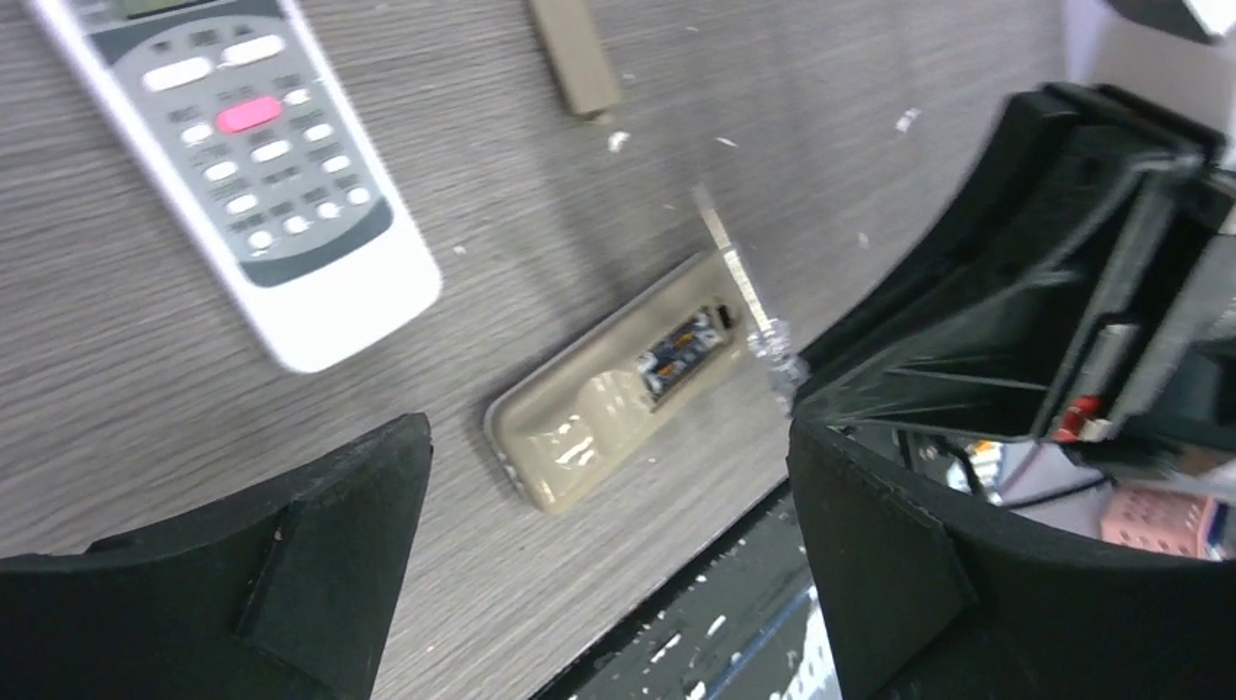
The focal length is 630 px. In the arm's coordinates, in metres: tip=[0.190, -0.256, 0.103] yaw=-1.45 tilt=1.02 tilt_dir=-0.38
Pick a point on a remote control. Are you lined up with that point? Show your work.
Remote control: pixel (203, 72)
Where the gripper would land if lowered straight down: (448, 397)
Offset right in the image ≈ -0.074 m
Offset up in the image ≈ 0.088 m
Image right, in the arm's axes = (cos(yaw), sin(yaw)) = (cos(-1.45), sin(-1.45)) = (0.121, -0.993)
Image up, in the arm's axes = (-sin(yaw), cos(yaw)) = (0.993, 0.121)
Move = offset right * image right + offset up * image up = -0.074 * (0.121, -0.993) + 0.088 * (0.993, 0.121) = (0.078, 0.084) m
Target = tip + move = (0.190, -0.256) + (0.078, 0.084) = (0.268, -0.172) m
Length of the move = sqrt(0.078^2 + 0.084^2) = 0.115 m
Lined up (within 0.02 m)? 0.115 >= 0.02, so no
